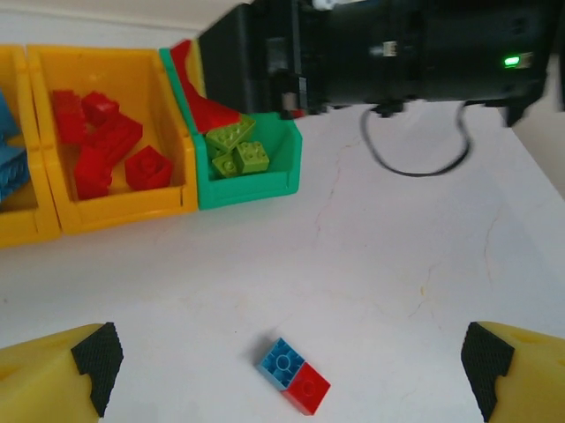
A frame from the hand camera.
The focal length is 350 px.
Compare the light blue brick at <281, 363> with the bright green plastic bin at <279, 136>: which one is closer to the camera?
the light blue brick
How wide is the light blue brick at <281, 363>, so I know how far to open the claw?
1.3 inches
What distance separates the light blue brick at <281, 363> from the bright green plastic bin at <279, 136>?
9.6 inches
